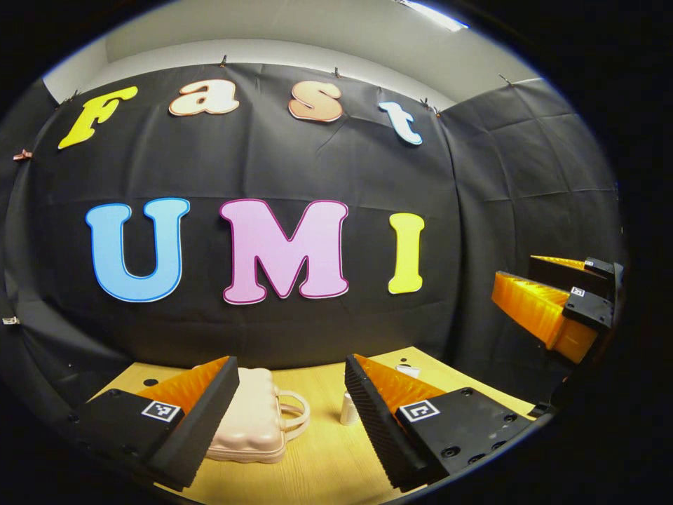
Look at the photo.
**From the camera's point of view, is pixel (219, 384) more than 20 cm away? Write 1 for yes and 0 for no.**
0

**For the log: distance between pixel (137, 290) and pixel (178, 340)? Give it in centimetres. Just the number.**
21.3

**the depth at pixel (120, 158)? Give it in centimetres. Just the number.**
37.5

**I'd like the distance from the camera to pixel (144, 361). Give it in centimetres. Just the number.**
48.9

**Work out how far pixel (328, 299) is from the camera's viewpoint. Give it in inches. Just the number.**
25.6

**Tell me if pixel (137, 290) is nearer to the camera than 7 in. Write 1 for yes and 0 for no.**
0

